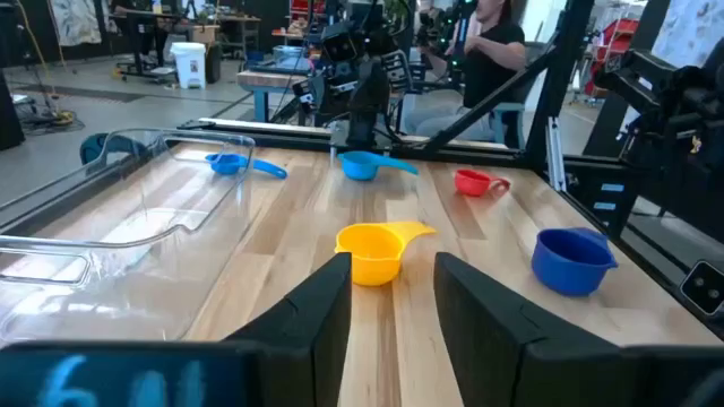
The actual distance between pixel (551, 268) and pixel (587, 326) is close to 2.5 in.
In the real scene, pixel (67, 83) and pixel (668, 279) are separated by 210.9 in, point to point.
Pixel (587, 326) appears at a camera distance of 13.9 in.
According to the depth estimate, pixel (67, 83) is 159.1 in from the camera.
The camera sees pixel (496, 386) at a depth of 2.7 in.
